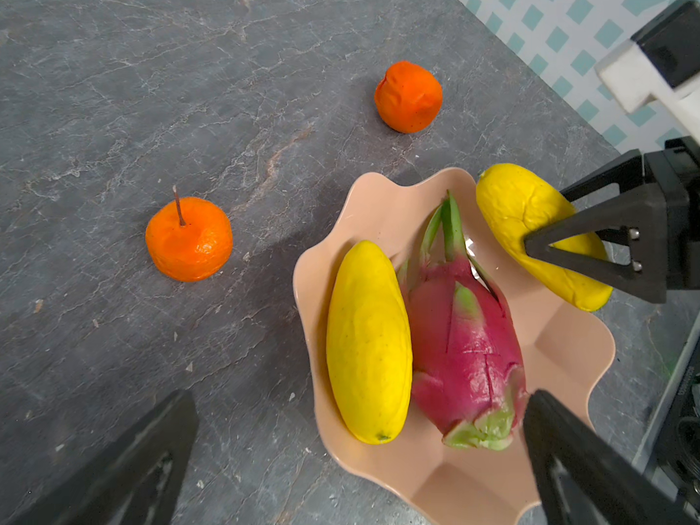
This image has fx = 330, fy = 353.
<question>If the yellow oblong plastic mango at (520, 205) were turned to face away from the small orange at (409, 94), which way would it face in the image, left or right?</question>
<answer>right</answer>
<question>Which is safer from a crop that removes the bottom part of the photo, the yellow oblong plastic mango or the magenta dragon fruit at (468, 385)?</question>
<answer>the yellow oblong plastic mango</answer>
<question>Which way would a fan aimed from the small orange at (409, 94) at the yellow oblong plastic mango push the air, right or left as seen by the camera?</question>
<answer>right</answer>
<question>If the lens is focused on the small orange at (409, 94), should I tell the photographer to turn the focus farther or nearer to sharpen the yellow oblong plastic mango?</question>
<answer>nearer</answer>
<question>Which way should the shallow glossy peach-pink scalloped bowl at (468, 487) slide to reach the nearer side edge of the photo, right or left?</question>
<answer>right</answer>
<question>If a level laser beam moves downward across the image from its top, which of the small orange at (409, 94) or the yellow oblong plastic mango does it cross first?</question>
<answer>the small orange</answer>
